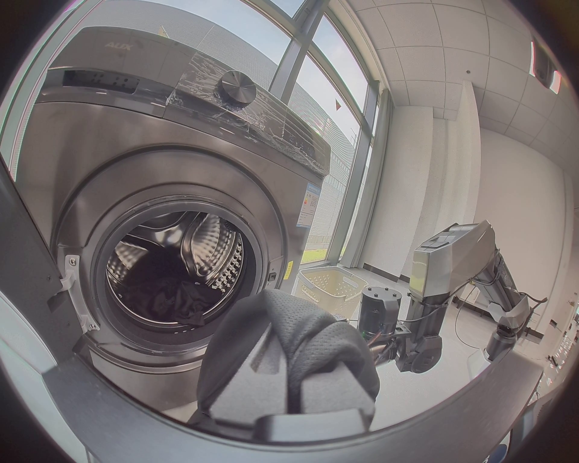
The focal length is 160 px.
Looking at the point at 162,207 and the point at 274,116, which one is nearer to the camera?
the point at 162,207

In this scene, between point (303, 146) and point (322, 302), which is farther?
point (322, 302)

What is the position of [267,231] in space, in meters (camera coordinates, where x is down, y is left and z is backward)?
(0.000, 0.046, -0.329)

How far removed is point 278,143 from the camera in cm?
26.2

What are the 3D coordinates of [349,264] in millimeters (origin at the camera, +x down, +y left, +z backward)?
(457, -831, -2068)

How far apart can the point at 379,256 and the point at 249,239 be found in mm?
2298

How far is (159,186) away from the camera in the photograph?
0.542 feet

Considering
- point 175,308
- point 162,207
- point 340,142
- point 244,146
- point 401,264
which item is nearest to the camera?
point 162,207

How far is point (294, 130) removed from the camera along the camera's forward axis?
282 millimetres

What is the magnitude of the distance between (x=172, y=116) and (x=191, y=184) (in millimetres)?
97

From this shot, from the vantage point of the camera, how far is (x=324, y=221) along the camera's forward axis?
176.3 cm

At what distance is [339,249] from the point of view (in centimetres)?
205.4

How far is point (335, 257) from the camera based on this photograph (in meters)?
2.077

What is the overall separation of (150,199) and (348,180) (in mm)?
2121

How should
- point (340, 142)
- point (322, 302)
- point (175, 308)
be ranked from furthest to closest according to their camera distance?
point (340, 142) → point (322, 302) → point (175, 308)

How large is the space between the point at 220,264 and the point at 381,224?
7.271 ft

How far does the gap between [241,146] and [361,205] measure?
6.862ft

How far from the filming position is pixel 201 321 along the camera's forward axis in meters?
0.319

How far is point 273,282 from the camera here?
392 millimetres

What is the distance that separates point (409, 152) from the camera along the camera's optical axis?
1.841 m

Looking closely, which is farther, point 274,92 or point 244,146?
point 274,92

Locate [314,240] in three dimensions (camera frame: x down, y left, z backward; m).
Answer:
(0.105, -0.283, -1.727)

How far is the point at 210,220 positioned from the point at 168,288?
277 mm
